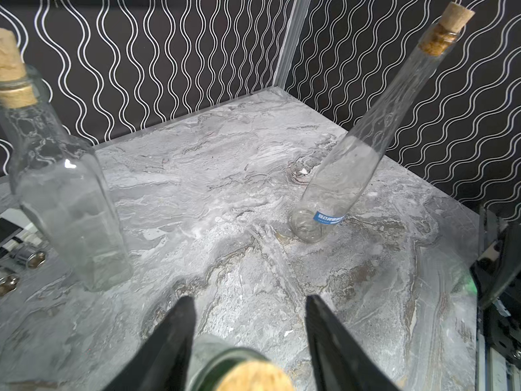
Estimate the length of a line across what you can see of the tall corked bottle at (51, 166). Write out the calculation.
True size ≈ 26.7 cm
Endpoints: (0, 28), (97, 290)
Size in pixels = √((97 - 0)² + (290 - 28)²) = 279 px
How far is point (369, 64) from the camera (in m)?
0.654
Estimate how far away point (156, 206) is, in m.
0.389
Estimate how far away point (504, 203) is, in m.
0.575
